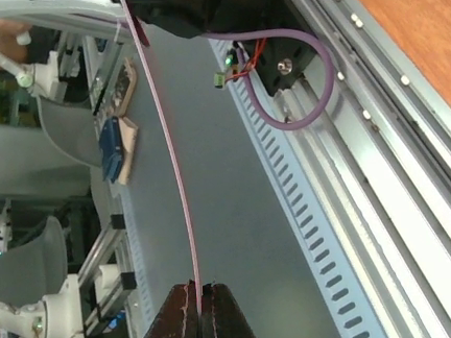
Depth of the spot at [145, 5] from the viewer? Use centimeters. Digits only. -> 34.1
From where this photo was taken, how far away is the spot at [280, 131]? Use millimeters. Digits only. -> 396
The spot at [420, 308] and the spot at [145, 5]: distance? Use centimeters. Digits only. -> 30.8
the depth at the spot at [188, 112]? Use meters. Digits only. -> 0.561
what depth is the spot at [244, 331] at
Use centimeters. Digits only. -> 7.0
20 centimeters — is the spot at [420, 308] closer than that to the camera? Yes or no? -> No
